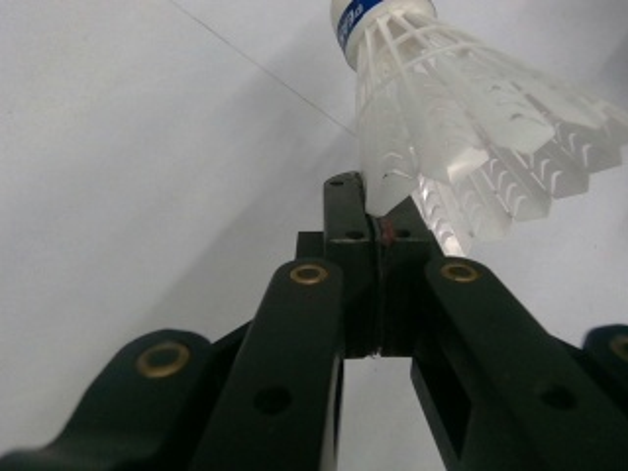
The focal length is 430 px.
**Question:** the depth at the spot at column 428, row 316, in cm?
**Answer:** 8.0

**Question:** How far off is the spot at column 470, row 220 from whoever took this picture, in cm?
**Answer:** 13.5

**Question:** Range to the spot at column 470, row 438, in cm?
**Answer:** 6.3

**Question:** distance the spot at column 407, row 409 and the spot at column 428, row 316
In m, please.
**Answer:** 0.116

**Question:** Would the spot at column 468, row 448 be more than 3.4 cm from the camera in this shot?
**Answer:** yep

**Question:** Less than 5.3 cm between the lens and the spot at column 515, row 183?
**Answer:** nope

